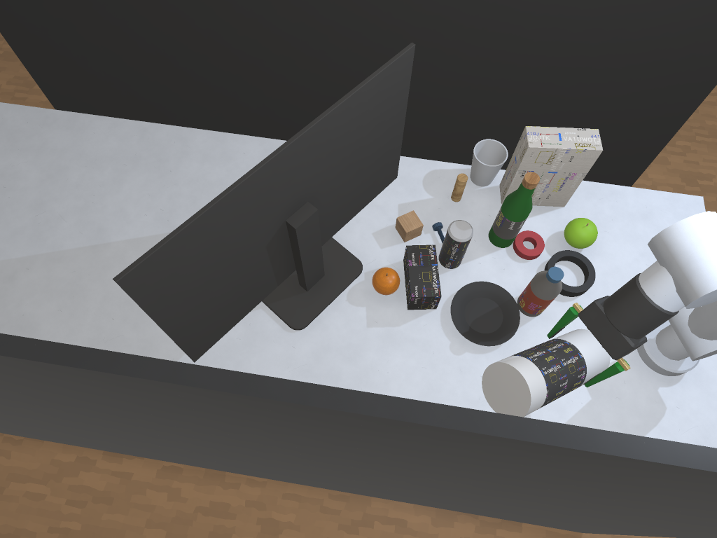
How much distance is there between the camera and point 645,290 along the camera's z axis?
709mm

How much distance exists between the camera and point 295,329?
1.095 m

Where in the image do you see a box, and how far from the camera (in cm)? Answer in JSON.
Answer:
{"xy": [421, 277], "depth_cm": 108.3}

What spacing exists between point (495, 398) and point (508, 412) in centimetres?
2.8

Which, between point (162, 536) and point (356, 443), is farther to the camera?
point (162, 536)

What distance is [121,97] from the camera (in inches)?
66.77

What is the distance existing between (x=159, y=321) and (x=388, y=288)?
1.584ft

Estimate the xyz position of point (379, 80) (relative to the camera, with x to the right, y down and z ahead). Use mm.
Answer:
(34, -307, 838)

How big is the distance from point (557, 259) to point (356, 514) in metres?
1.089

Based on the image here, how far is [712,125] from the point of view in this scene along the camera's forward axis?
2.459 metres

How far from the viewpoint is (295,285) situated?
1.138 m

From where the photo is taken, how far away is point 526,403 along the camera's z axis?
0.745 meters

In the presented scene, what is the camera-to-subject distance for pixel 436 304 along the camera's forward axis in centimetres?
110.2

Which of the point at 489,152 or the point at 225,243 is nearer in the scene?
the point at 225,243

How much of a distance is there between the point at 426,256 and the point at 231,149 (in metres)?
0.587

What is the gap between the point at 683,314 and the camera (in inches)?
37.79

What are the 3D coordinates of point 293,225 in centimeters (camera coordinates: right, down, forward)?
(-11.4, -7.5, 89.2)

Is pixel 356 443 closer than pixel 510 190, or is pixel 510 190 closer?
pixel 356 443
